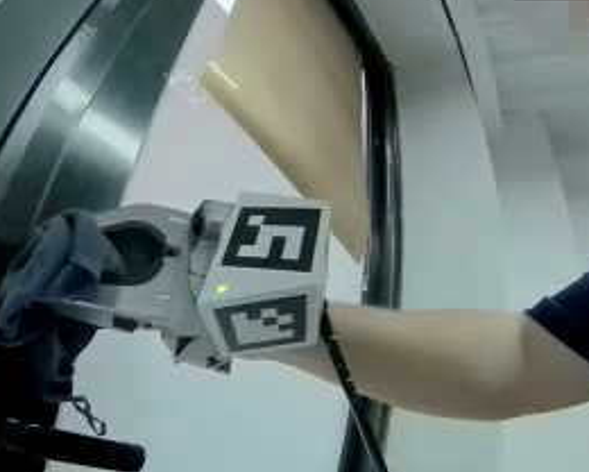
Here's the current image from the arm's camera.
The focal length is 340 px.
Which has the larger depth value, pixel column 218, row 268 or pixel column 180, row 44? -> pixel column 180, row 44
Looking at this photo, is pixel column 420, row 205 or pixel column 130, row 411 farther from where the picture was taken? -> pixel column 420, row 205
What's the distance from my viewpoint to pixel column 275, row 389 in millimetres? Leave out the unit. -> 500
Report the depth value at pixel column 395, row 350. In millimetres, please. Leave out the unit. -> 277
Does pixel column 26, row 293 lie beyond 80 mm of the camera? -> Yes
